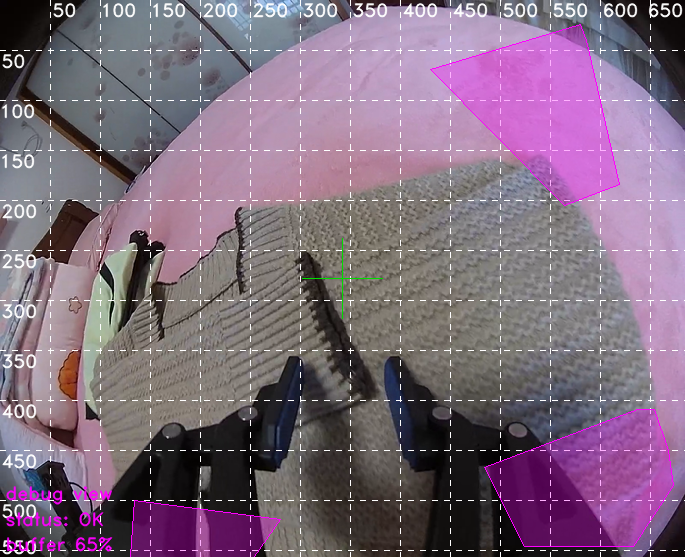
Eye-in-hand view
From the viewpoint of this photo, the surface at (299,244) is 6.8 inches away.
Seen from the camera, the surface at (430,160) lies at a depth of 6.3 inches.
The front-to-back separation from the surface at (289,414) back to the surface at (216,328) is 3.6 inches.
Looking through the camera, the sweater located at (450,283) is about 4.7 inches away.
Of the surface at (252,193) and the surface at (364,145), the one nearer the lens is the surface at (364,145).
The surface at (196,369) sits 6.9 inches from the camera.
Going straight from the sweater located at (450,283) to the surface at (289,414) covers 3.6 inches.
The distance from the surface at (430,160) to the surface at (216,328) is 7.8 inches.
